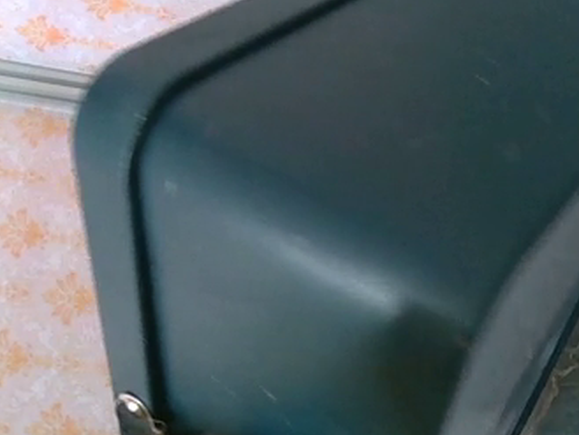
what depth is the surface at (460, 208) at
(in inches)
approx. 4.0 inches
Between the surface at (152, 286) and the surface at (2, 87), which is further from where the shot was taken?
the surface at (2, 87)
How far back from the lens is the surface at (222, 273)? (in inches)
approx. 4.5 inches
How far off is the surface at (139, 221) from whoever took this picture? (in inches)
approx. 4.7 inches
